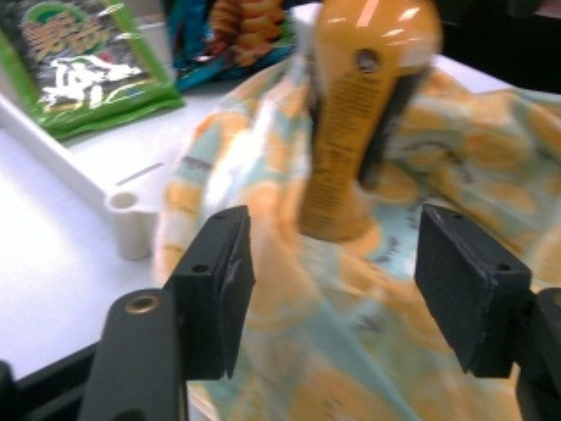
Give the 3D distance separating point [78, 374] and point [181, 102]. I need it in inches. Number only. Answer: 11.3
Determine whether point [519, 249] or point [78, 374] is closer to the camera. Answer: point [78, 374]
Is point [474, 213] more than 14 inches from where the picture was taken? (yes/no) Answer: No.
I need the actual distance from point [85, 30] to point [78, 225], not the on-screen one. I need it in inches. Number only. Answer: 6.5
